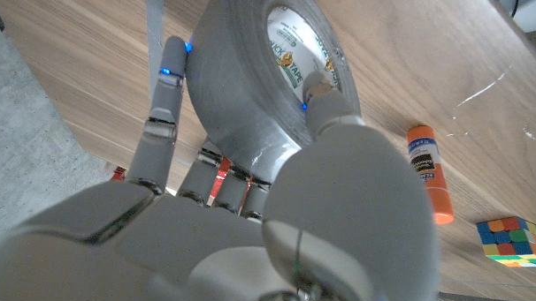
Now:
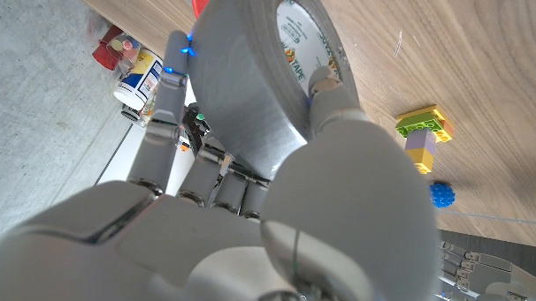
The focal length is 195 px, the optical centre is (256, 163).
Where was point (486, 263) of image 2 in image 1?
out of view
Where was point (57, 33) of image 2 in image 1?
[83, 179]
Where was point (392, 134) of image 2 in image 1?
hidden
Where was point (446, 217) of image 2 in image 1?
[445, 283]
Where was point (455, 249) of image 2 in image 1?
out of view
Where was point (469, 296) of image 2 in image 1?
out of view
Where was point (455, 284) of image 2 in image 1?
out of view
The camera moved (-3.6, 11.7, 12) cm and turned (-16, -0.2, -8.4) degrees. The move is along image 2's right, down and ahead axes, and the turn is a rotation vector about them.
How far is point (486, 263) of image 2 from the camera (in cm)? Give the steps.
In image 1: out of view, so can't triangulate
Depth by eye ≈ 41.4 cm
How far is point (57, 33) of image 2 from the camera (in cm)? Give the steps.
In image 1: (83, 179)
Lens distortion: small, but non-square pixels can throw off triangulation
Depth by eye ≈ 57.2 cm
